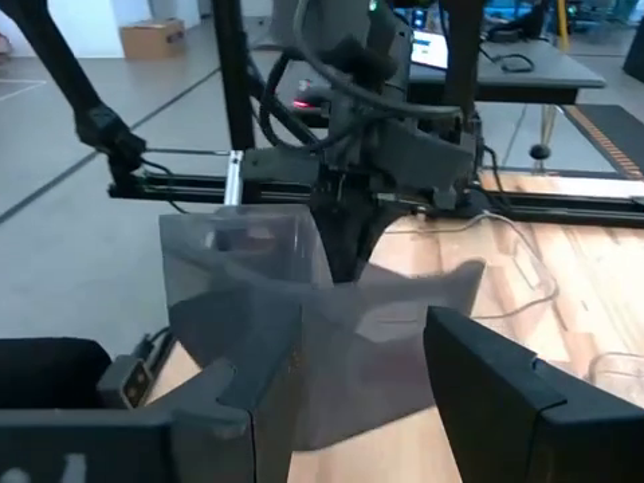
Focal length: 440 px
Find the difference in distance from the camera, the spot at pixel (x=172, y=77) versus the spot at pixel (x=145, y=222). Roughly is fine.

7ft

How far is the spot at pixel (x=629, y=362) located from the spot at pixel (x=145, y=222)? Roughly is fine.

7ft

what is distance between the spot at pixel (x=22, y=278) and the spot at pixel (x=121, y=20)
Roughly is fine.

13ft

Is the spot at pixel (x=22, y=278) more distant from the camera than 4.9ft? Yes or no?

yes

